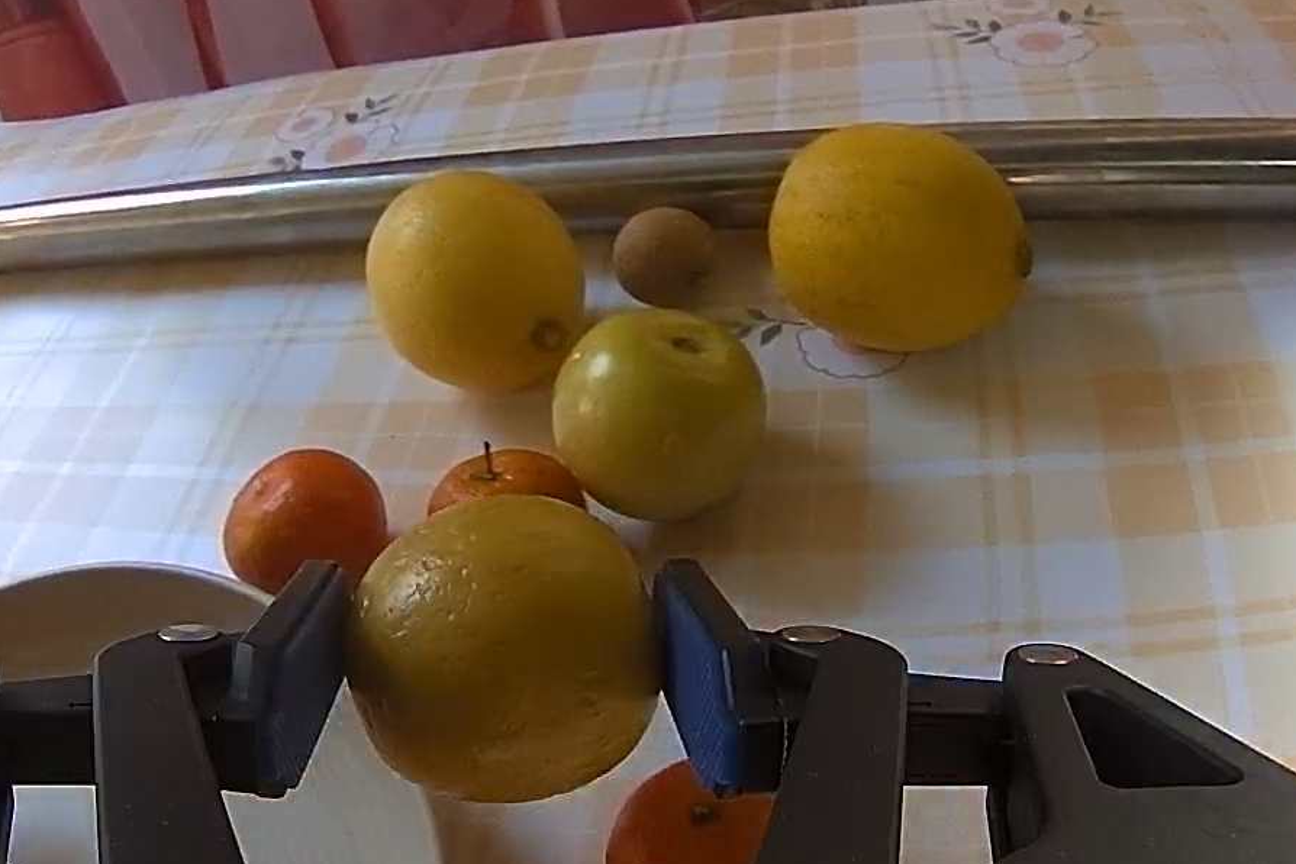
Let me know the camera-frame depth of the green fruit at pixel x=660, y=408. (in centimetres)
22.5
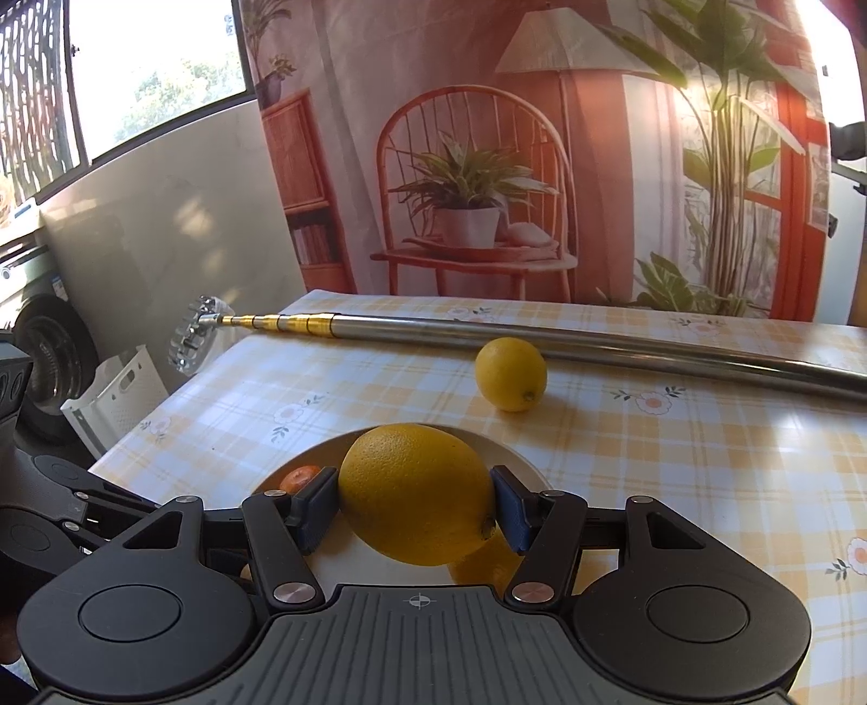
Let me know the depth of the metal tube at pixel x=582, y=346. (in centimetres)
34.3
